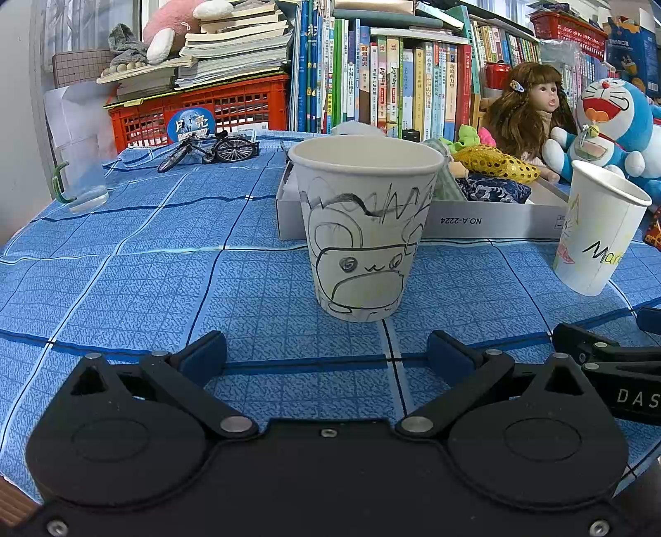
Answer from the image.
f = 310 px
depth from camera, the scribbled cup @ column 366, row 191 vs the long-haired doll: closer
Pushing the scribbled cup to the white puff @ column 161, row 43 moves it, in depth from the camera, farther
The side of the image the scribbled cup must move toward to reach the white puff is the left.
Left/right direction to push the white puff to the long-haired doll: right.
Along the image's vertical axis, the long-haired doll is displaced from the scribbled cup in this direction: up.
